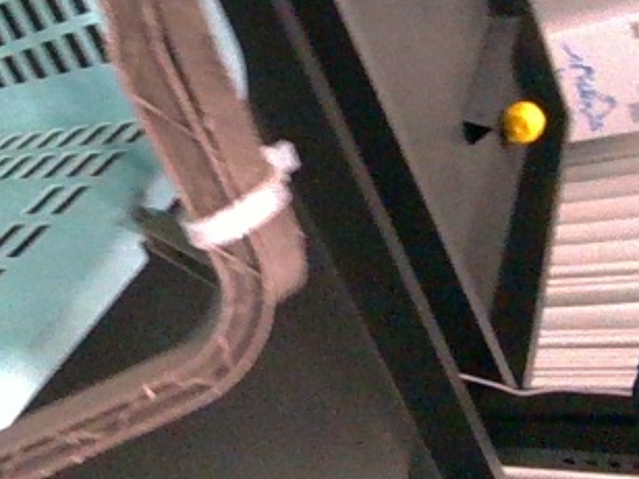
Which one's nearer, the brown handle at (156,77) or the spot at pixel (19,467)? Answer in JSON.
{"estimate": "brown handle at (156,77)"}

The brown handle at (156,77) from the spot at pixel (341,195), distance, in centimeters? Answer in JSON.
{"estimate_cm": 63.4}

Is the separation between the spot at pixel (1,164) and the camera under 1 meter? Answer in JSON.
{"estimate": true}

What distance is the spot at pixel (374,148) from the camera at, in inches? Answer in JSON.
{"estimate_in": 35.0}

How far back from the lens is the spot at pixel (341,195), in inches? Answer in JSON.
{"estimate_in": 32.3}

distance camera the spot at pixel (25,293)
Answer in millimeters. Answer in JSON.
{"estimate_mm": 289}

